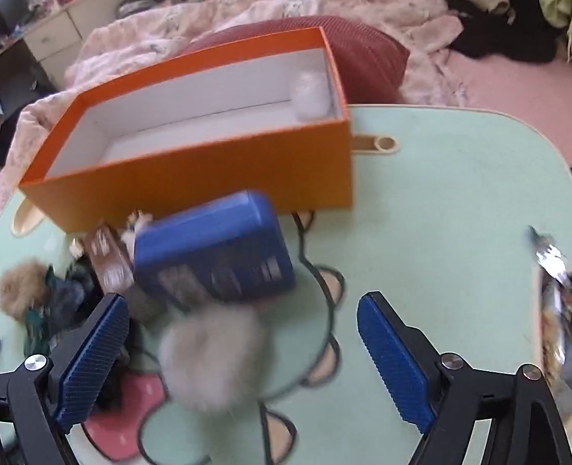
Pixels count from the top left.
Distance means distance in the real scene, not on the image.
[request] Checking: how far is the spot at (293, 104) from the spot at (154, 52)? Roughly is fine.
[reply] about 501mm
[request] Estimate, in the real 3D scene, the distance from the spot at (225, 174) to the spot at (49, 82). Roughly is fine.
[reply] about 1585mm
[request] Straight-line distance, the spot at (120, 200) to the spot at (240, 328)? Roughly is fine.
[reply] about 113mm
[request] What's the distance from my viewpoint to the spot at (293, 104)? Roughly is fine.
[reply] about 254mm
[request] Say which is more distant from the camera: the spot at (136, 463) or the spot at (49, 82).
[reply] the spot at (49, 82)
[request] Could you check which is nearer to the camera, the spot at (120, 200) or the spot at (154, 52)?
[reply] the spot at (120, 200)
